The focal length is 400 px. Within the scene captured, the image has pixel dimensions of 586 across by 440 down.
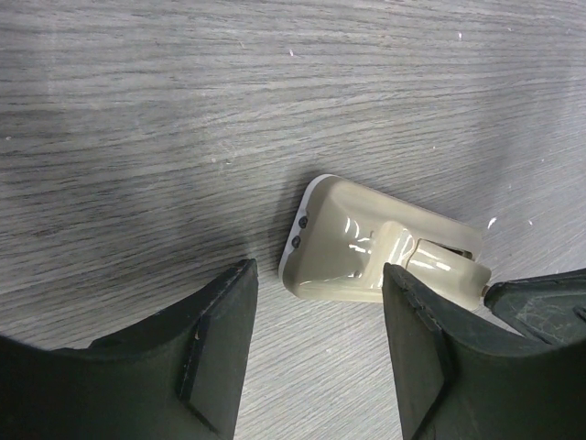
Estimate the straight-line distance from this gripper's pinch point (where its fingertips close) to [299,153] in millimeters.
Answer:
44

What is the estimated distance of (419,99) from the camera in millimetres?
178

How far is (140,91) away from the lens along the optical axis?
0.112 meters

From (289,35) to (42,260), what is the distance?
0.329 ft

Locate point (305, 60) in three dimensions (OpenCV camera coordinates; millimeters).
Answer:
(5, -56, 138)

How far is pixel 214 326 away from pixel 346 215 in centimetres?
7.4

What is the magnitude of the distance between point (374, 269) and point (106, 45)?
119 millimetres

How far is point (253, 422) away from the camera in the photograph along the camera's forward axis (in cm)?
18.3

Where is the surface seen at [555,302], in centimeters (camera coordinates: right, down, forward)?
(11.9, 3.7, 16.8)

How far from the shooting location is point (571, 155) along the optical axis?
11.98 inches

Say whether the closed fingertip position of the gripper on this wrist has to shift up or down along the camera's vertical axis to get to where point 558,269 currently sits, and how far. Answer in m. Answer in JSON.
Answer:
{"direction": "down", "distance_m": 0.031}

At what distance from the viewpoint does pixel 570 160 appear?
1.011 feet

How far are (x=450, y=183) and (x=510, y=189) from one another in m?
0.076

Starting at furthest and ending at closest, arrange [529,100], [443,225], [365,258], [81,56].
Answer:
[529,100] > [443,225] > [365,258] > [81,56]

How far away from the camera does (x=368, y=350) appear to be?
22.0 centimetres

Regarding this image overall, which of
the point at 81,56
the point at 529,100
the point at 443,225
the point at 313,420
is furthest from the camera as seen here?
the point at 529,100

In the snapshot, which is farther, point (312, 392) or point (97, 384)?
point (312, 392)

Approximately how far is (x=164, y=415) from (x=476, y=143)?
0.691ft

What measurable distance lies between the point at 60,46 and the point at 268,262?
9.5 centimetres

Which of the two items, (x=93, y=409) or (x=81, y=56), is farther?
(x=81, y=56)

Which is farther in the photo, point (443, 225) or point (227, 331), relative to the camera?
point (443, 225)

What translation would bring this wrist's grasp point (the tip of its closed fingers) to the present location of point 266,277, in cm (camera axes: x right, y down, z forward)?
(-1.9, 0.4, 1.1)

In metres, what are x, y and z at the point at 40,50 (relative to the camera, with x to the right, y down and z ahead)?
(-0.059, -0.040, 0.098)

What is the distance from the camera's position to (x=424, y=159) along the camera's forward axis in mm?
194

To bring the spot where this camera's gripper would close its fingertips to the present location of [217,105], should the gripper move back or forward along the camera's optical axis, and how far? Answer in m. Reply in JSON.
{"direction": "back", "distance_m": 0.023}

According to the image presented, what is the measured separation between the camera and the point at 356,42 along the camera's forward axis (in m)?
0.148

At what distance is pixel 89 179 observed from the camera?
0.368 ft
